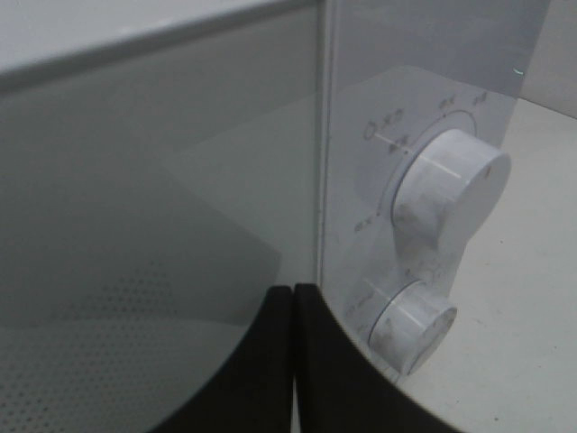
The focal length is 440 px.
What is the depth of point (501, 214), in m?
0.430
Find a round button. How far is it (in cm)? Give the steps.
Location: (452, 187)
Edges: (422, 239), (477, 139)
Size in pixels = √((477 - 422)² + (239 - 139)²) = 114 px
Actual size ≈ 3.7 cm
Depth = focal length × actual size / size in pixels = 440 × 3.7 / 114 = 14.3 cm
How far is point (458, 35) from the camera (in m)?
0.128
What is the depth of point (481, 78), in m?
0.151
